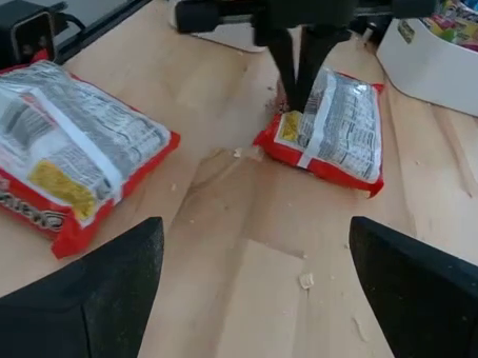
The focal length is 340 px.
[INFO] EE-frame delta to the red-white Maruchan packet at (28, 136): Left by 12.0 cm, up by 0.8 cm, forward by 8.4 cm.
